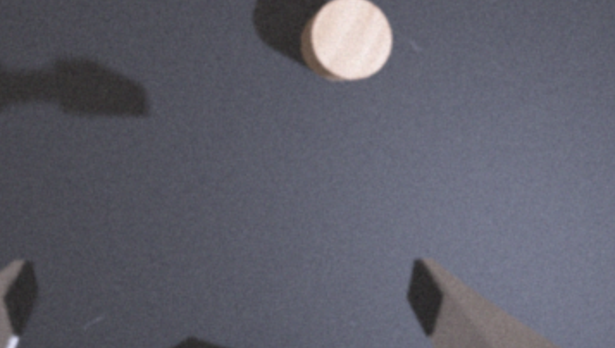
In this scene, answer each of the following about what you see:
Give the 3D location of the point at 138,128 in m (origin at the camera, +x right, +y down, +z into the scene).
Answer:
(-0.088, -0.024, 0.246)

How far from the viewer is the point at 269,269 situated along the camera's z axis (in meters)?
0.27

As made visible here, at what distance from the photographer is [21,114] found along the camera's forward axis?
0.767 ft

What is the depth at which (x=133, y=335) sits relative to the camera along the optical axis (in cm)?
26.4

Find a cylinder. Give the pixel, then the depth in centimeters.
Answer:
(347, 40), 22.1 centimeters

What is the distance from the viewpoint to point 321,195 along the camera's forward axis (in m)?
0.27

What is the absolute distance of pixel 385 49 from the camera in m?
0.23

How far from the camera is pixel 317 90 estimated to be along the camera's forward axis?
0.846ft

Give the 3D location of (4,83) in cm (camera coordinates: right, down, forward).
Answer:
(-16.4, -4.9, 22.9)

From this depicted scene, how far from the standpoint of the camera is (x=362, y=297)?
281 mm

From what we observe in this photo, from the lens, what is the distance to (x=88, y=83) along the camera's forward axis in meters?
0.24
